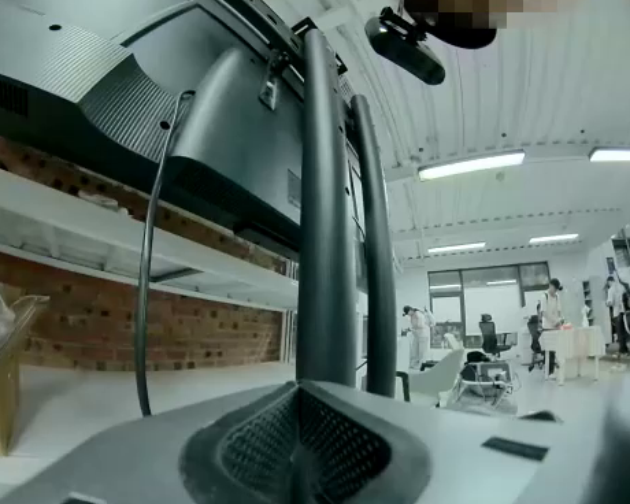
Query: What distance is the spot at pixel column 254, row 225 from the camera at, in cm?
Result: 25.3
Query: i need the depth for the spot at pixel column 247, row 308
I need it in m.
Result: 1.286
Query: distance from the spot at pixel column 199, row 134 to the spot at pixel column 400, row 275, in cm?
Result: 583.5
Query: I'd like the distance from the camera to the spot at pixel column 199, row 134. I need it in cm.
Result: 16.6
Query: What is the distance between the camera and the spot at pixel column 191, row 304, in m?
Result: 0.960
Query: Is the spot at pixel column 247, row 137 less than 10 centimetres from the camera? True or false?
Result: false
